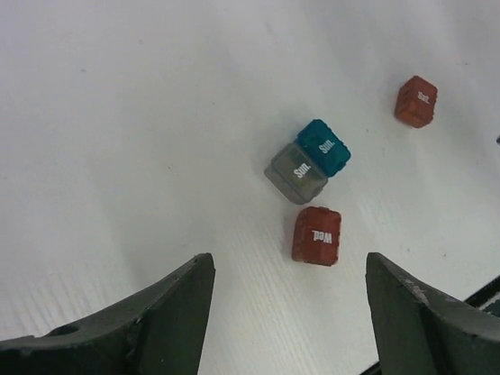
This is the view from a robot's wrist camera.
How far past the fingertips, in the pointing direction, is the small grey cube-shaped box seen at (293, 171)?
9.8 cm
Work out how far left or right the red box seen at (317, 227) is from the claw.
1.9 cm right
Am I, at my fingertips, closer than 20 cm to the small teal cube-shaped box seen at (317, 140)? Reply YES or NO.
YES
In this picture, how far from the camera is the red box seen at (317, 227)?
24.2 cm
